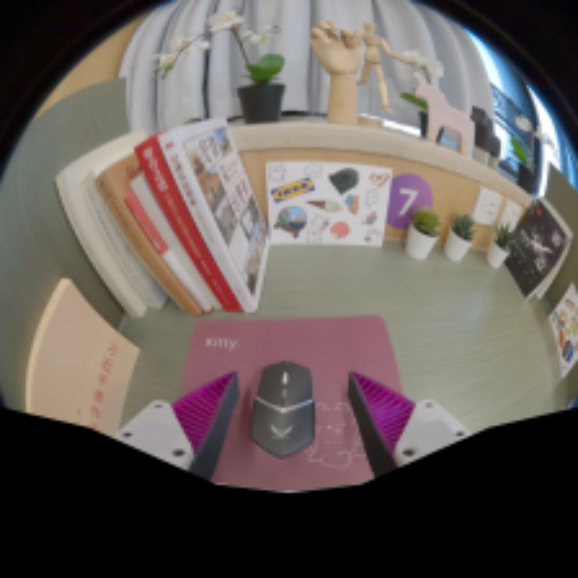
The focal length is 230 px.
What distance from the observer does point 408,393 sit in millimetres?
220

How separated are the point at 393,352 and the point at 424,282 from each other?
6.26 inches

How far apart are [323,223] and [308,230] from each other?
0.103 ft

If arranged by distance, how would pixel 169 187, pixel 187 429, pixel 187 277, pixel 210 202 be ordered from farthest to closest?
pixel 187 277 → pixel 210 202 → pixel 169 187 → pixel 187 429

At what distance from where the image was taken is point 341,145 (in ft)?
0.969

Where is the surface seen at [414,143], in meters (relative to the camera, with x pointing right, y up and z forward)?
(0.208, 0.242, 0.272)

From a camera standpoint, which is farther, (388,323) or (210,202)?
(388,323)

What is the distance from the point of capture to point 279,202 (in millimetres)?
366

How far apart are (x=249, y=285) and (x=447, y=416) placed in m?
0.262

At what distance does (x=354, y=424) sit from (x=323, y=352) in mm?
97

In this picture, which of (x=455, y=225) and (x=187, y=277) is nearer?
(x=187, y=277)

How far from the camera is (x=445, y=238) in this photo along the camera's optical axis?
1.328 ft

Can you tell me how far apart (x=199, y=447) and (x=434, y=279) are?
16.25 inches

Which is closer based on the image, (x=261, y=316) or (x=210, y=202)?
(x=210, y=202)

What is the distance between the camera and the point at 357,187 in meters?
0.341

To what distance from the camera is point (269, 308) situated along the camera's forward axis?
1.041ft

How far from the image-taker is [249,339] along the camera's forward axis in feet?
0.920

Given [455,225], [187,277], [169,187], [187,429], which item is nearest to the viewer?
[187,429]

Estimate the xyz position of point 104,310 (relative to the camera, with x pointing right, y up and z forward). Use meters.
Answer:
(-0.283, -0.035, 0.256)

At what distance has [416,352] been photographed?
25.6 centimetres

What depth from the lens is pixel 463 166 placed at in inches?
10.94

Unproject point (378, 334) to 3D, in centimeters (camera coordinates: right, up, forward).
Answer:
(11.6, -6.0, 27.7)

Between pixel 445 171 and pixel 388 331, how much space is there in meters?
0.316
